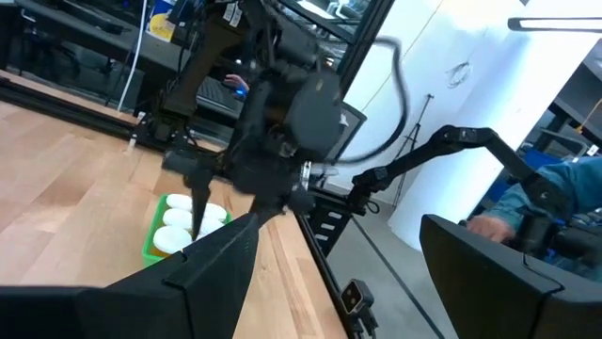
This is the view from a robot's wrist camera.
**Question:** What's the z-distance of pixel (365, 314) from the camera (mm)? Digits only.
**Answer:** 479

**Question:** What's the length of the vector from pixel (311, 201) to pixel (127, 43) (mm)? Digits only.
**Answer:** 954

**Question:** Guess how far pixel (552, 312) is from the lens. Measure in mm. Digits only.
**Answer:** 50

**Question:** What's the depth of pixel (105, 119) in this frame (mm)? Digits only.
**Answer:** 728

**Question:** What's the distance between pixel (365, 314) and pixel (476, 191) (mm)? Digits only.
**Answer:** 2954

